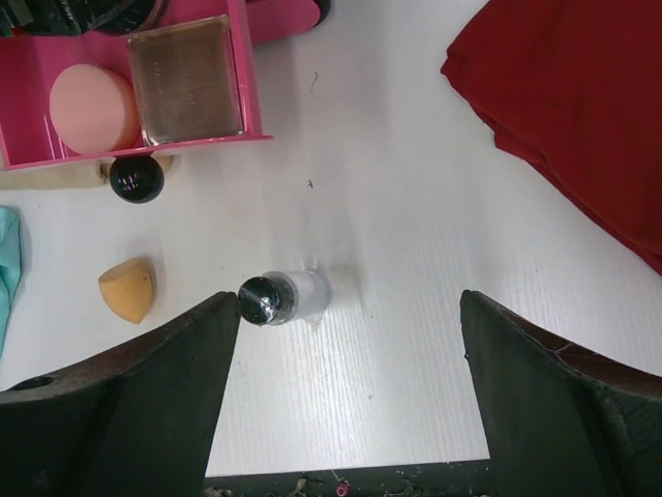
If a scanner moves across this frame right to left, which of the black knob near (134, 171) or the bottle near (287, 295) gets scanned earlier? the bottle
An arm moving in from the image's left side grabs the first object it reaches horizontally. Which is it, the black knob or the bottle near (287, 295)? the black knob
